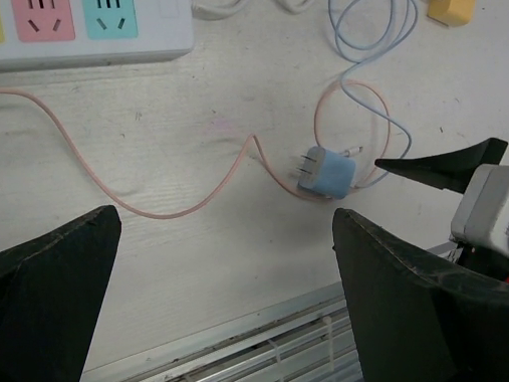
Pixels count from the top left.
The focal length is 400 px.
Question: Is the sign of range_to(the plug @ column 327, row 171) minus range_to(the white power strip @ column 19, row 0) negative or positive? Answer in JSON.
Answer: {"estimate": "positive"}

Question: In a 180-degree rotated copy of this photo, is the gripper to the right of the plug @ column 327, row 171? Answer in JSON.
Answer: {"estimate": "yes"}

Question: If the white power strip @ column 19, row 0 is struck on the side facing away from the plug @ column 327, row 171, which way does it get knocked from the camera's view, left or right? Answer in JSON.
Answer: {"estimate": "right"}

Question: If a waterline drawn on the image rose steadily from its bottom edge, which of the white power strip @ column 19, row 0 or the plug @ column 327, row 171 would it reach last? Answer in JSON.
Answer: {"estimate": "the white power strip"}

